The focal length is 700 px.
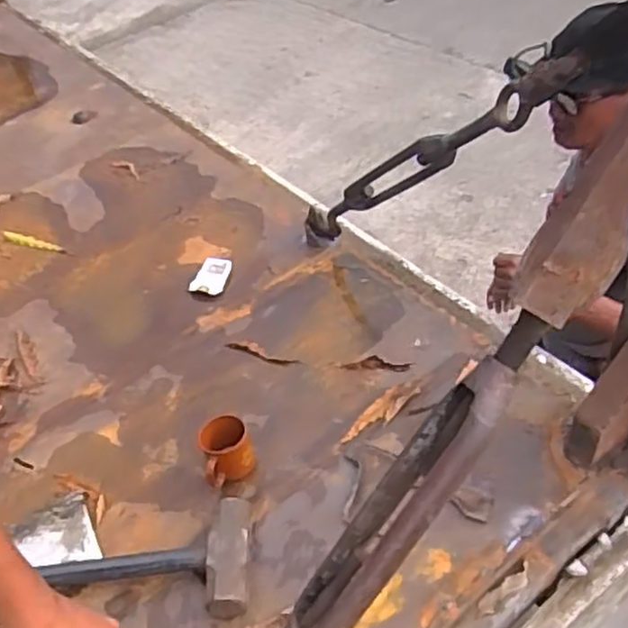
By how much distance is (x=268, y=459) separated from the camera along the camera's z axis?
1125 millimetres

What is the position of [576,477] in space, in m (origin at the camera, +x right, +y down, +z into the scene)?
(0.390, 0.245, 1.022)

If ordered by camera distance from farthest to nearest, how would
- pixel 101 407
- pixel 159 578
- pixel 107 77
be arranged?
1. pixel 107 77
2. pixel 101 407
3. pixel 159 578

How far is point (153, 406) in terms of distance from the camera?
123.7cm

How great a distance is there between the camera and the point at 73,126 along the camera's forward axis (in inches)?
76.68

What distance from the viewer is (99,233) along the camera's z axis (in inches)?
63.16

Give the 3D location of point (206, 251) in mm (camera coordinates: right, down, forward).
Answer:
(-229, -130, 1504)

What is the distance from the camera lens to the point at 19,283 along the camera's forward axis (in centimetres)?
149.8

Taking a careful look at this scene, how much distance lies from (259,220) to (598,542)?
0.939 metres

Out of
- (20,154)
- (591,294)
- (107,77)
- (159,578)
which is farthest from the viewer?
(107,77)

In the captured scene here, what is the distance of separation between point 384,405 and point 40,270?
82.7cm

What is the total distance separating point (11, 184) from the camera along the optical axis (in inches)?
70.19

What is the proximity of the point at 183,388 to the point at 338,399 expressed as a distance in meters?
0.286

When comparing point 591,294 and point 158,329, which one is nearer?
point 591,294

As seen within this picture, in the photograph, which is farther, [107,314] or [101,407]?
[107,314]

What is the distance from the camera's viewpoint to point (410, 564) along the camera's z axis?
97.3 centimetres

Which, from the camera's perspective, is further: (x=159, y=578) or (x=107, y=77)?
(x=107, y=77)

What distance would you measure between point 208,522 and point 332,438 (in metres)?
0.238

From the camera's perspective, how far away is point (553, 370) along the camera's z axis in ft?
3.950

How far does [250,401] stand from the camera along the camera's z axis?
3.996 feet

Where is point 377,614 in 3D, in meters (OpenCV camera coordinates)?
(0.087, 0.413, 0.934)

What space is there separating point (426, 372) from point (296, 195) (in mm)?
621

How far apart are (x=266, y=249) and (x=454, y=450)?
0.883 metres
